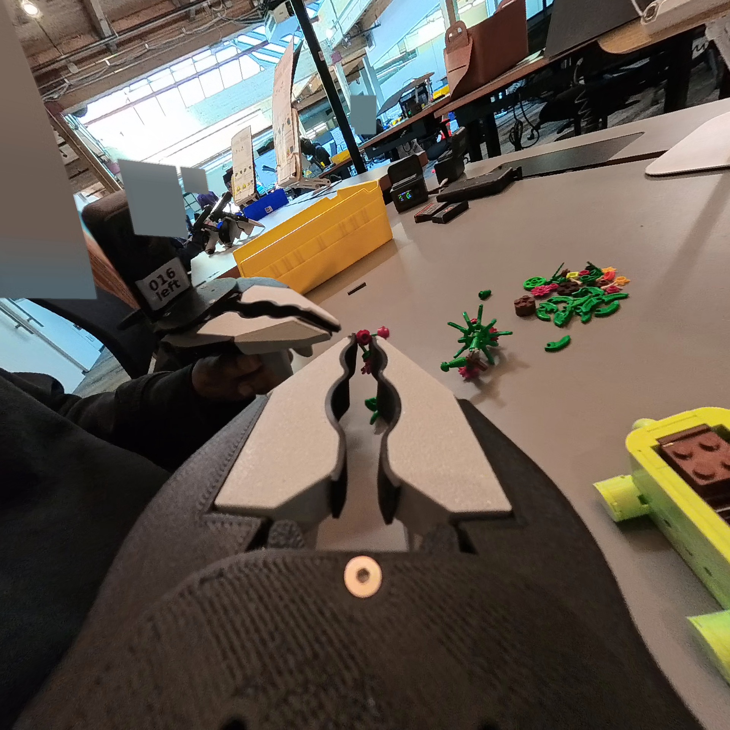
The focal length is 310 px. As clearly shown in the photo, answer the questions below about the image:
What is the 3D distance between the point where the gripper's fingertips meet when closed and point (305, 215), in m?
0.64

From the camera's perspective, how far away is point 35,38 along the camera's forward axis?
3.79 meters

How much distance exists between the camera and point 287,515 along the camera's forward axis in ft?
0.21

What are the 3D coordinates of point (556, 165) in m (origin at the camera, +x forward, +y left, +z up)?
(0.502, -0.313, 0.326)

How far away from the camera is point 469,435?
0.08 m

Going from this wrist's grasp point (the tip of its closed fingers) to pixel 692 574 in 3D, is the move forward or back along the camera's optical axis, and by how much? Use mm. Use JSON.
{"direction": "back", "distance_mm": 40}

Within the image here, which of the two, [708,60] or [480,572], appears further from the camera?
[708,60]

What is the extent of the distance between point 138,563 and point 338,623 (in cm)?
3.8

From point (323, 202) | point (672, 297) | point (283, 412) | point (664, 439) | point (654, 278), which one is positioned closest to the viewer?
point (283, 412)

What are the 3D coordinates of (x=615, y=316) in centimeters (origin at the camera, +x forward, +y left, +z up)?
(21.8, -17.8, 3.4)

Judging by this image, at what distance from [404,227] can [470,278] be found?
32.1 cm

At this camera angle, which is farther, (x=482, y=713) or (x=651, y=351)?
(x=651, y=351)

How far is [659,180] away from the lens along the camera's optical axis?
0.33 m

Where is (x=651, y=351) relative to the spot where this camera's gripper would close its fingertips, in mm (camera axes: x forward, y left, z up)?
(34, -175, -6)

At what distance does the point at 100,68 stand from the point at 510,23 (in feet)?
18.84

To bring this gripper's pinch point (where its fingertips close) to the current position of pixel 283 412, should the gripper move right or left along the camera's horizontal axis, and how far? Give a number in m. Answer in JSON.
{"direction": "left", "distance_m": 0.023}

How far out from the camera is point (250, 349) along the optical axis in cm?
20.7

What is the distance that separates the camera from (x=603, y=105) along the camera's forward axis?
1584 mm

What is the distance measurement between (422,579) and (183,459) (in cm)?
33.3

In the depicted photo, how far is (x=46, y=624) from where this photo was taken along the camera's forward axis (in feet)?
0.52

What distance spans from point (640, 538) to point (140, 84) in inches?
295.53

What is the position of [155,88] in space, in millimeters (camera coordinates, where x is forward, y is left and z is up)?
(4906, 3353, 4424)

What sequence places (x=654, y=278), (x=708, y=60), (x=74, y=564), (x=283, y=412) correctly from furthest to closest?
(x=708, y=60), (x=654, y=278), (x=74, y=564), (x=283, y=412)

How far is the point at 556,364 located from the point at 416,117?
8.422 ft

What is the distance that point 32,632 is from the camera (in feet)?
0.51

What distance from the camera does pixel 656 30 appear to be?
10.94 inches
